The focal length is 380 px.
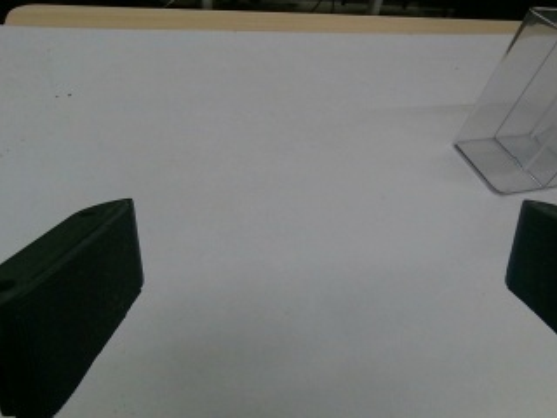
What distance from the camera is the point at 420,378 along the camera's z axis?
166mm

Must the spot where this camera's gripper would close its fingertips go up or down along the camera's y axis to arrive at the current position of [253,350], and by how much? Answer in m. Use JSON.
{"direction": "down", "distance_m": 0.060}

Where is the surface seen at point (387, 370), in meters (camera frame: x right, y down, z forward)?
(0.049, 0.073, 0.168)

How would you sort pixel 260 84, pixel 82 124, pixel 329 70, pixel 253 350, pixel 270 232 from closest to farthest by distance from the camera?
pixel 253 350, pixel 270 232, pixel 82 124, pixel 260 84, pixel 329 70

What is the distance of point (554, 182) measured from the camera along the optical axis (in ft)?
0.863

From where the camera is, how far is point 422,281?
20.1 cm

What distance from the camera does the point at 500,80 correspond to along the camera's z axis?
238 mm

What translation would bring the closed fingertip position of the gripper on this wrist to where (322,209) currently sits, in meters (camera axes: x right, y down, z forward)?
(0.011, -0.002, 0.117)

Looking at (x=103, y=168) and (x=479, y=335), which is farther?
(x=103, y=168)

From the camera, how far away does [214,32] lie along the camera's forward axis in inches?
14.35

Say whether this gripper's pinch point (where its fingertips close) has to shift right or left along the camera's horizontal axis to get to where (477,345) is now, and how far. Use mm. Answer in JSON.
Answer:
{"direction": "right", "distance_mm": 82}

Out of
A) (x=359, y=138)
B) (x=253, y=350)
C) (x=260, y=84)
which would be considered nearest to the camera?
(x=253, y=350)

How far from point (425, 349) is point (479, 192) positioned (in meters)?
0.132

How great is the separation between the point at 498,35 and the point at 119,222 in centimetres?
53.7

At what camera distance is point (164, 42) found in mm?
339

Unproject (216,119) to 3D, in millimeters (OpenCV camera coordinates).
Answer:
(-44, -65, 276)

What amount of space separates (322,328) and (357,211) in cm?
8.1

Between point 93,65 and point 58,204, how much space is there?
14.7 cm

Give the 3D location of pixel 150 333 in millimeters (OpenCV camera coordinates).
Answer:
(-55, 54, 167)

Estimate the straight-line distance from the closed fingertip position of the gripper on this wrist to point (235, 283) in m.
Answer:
0.093

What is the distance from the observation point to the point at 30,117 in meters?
0.252

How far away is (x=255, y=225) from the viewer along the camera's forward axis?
0.214 metres

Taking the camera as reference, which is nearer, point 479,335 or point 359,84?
point 479,335

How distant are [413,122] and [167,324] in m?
0.241

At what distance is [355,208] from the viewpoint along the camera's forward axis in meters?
0.232

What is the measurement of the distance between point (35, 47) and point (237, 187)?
0.216 m
